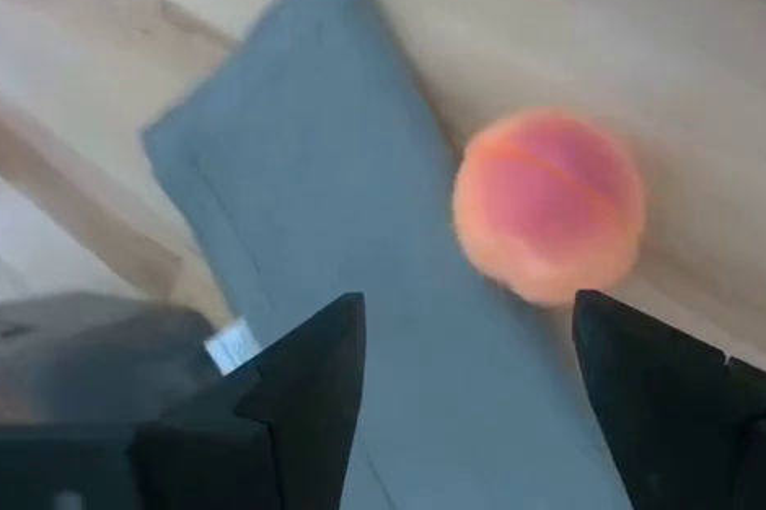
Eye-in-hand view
The estimated depth of the peach seen at (551, 204) from the camera is 13.0 cm.
To grasp the peach seen at (551, 204), the gripper must open about 5.0 cm.
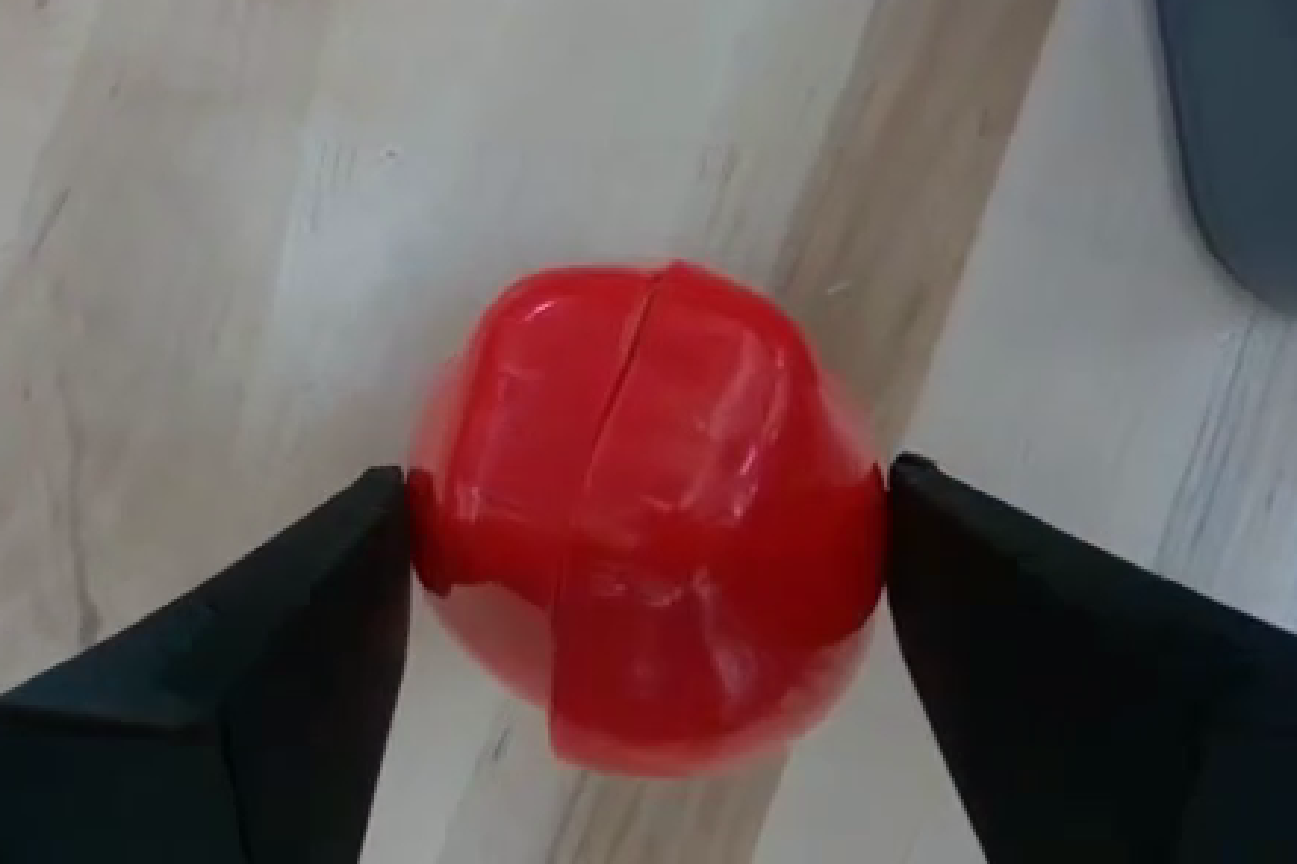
The estimated depth of the red toy fruit seen at (652, 552) from the camera is 8.3 cm.
To grasp the red toy fruit seen at (652, 552), the gripper must open about 3.5 cm.
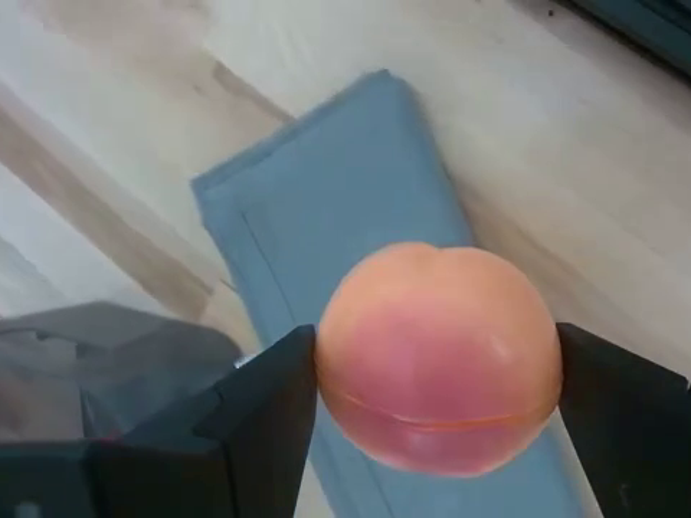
The estimated depth of the peach-coloured toy fruit seen at (441, 377) from the camera is 8.2 cm.
To grasp the peach-coloured toy fruit seen at (441, 377), the gripper must open about 4.7 cm.
